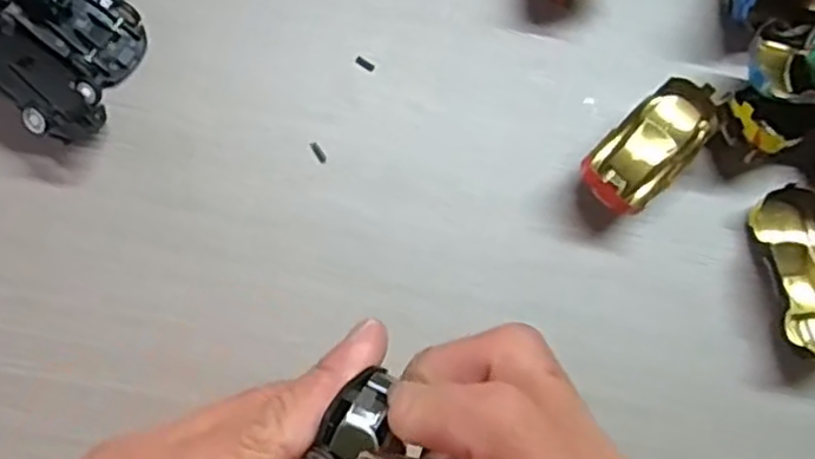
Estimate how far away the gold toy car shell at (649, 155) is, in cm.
29.8
